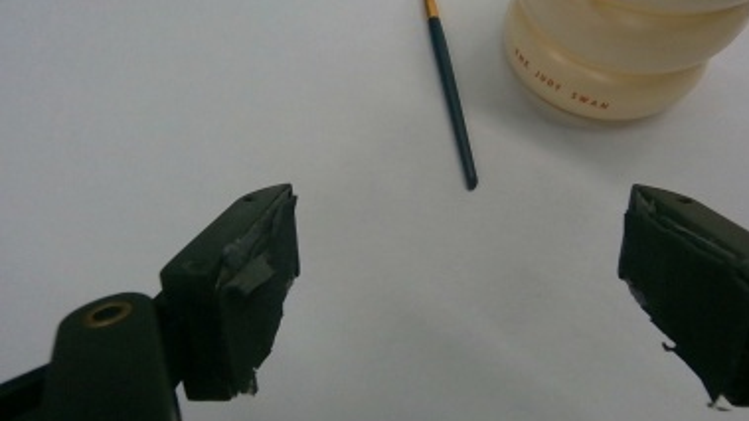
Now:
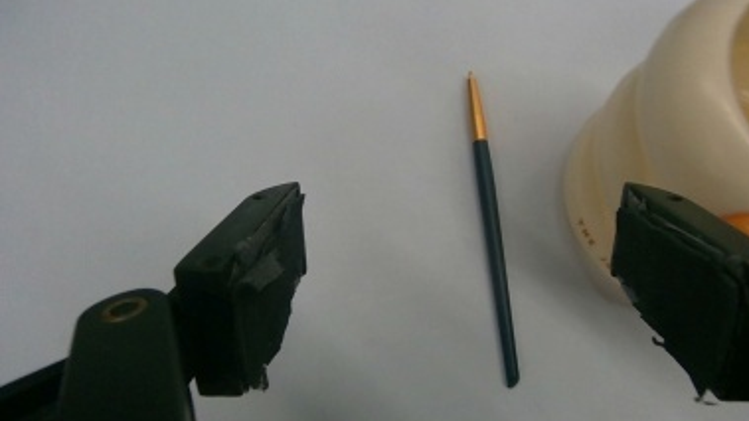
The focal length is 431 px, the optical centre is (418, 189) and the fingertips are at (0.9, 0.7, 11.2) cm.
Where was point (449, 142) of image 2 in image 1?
[409, 28]
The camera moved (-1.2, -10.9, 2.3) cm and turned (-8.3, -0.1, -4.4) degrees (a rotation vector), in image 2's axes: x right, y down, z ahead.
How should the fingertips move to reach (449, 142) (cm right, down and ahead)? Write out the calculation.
In image 1: (409, 28)
Lens distortion: small
Corrected for the turn = (409, 28) rotated by (8.3, 0.1, 4.4) degrees = (425, -48)
Shift in y = -48 − 142 = -190 px
Pixels from centre = -48 − 189 = -237 px
Depth = (focal length × move down − pixels from centre × move ahead) ÷ shift = (431 × (-10.9) − (-237) × 2.3) ÷ (-190) = (-4697.9 − (-545.1)) ÷ (-190) = -4152.8 ÷ (-190) = 21.9 cm
Right of the camera = (x − centre x) × depth ÷ focal length = (449 − 418) × 21.9 ÷ 431 = 1.6 cm
Down from the camera = (y − centre y) × depth ÷ focal length = (142 − 189) × 21.9 ÷ 431 = -2.4 cm
From the fingertips = (right, down, depth) − fingertips = (1.6, -2.4, 21.9) − (0.9, 0.7, 11.2) = (0.7, -3.1, 10.7) cm
Between the fingers? no
